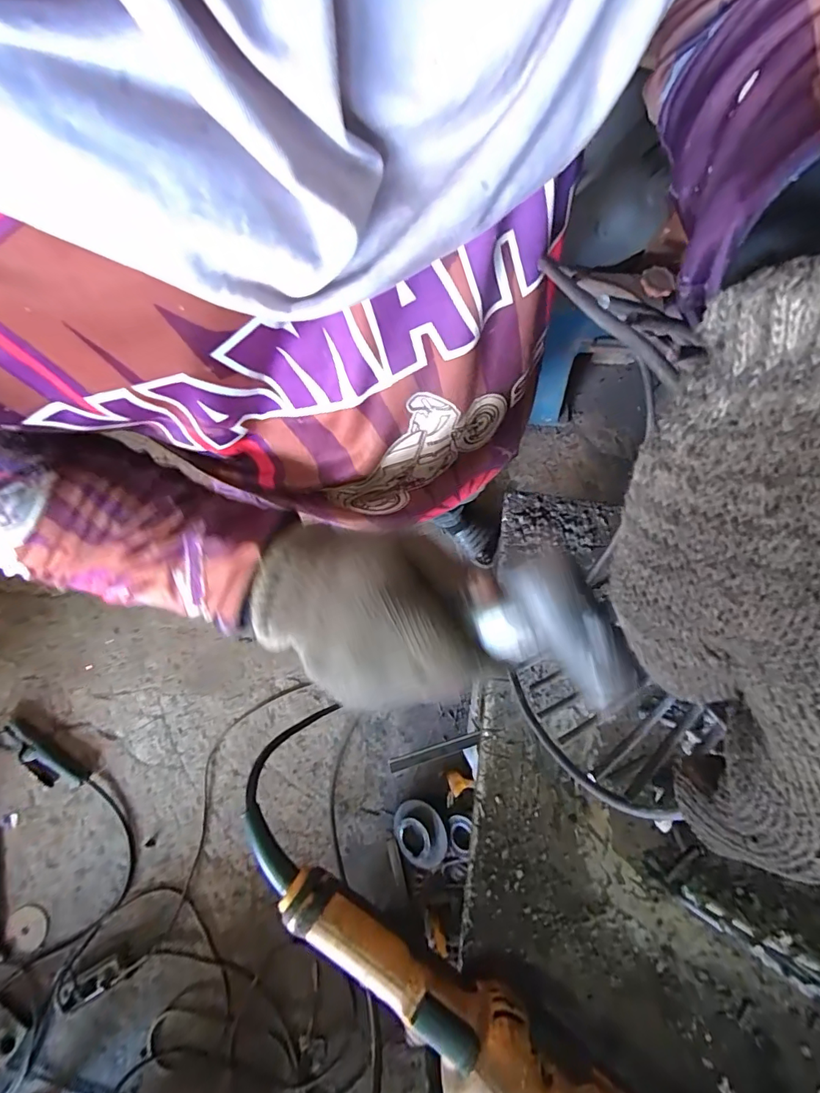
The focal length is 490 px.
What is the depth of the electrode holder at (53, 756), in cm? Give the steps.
Opposite edges: (8, 722), (82, 786)
Actual span ≈ 23.1 cm
Apparent span = √((82 - 8)² + (786 - 722)²) = 98 px
Depth = focal length · actual span / apparent span = 490 · 23.1 / 98 = 115.5 cm
